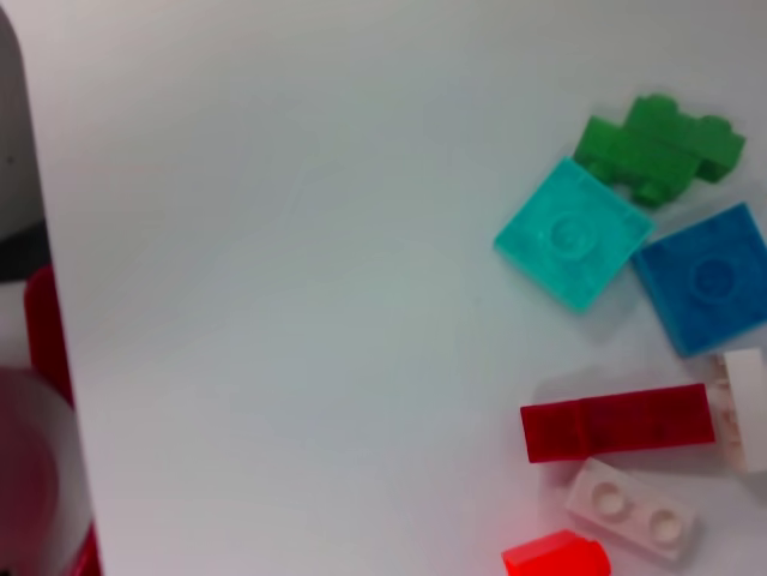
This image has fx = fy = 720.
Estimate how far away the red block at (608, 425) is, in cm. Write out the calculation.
Physical size: about 4.8 cm
Edge pixels: (525, 436), (709, 412)
Apparent size = sqrt((709 - 525)^2 + (436 - 412)^2) = 186 px
Distance = focal length * physical size / apparent size = 720 * 4.8 / 186 = 18.6 cm
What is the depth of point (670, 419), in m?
0.191
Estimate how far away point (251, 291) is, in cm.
21.5
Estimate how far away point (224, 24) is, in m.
0.224
